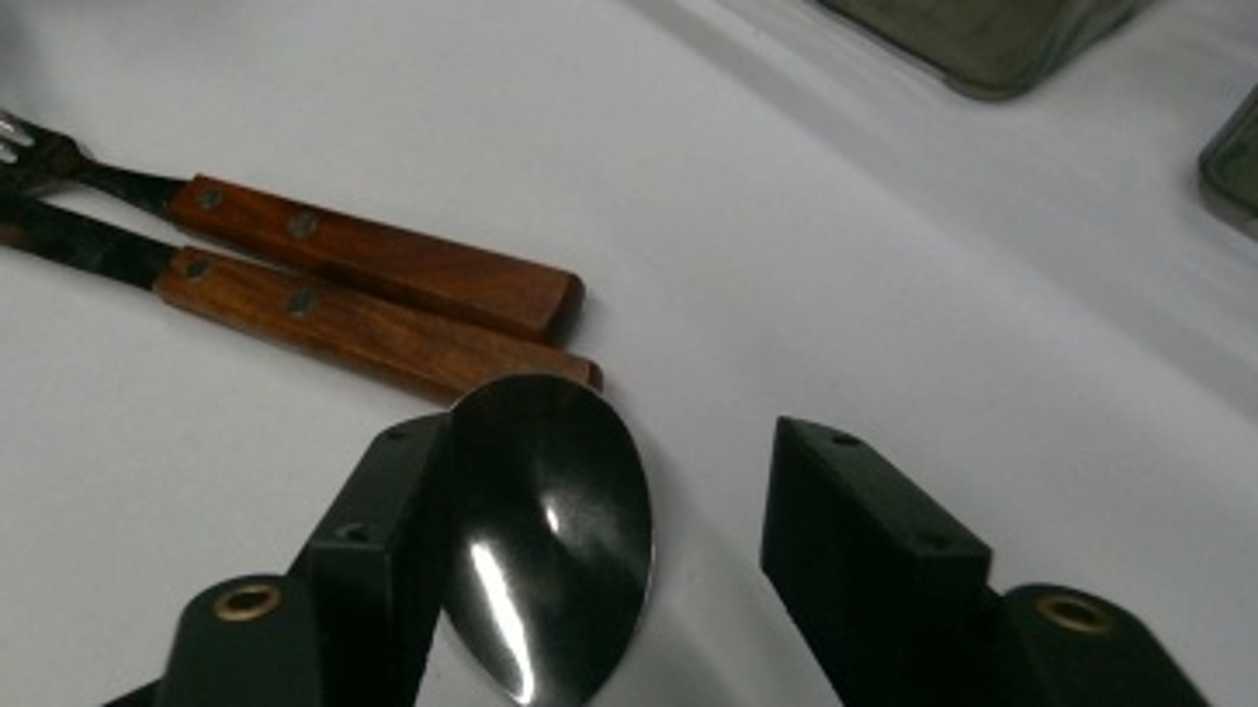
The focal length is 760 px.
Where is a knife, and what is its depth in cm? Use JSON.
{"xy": [438, 355], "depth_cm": 13.3}
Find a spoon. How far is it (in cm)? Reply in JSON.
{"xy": [549, 528], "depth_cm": 10.1}
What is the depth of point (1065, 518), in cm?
11.3
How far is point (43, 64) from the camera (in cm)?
22.0
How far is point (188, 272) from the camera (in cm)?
15.5
